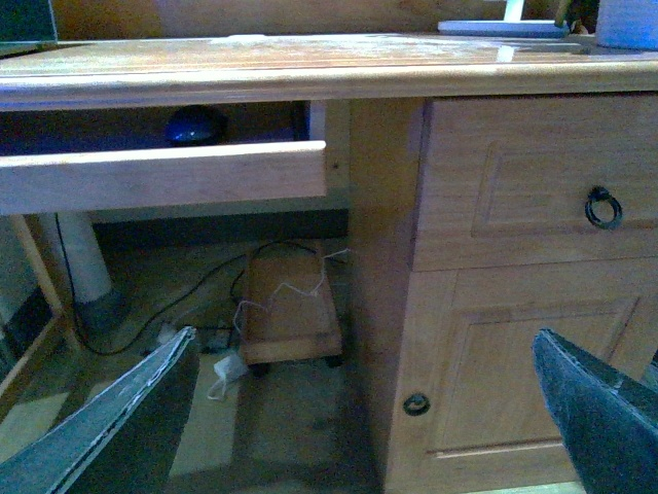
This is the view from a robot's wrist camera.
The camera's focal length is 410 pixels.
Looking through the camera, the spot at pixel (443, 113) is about 38.2cm away.
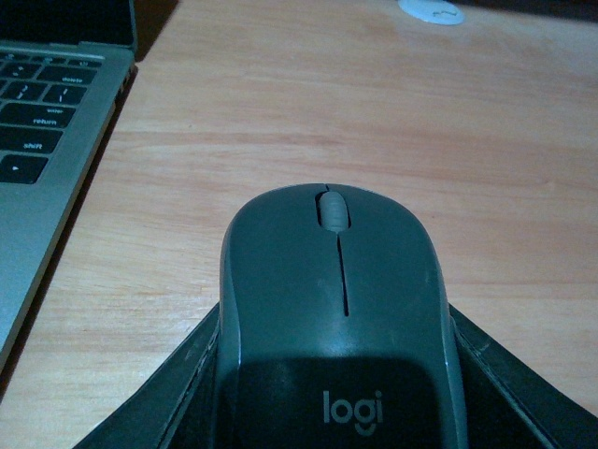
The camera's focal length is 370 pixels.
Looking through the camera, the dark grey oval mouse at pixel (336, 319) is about 7.6cm away.
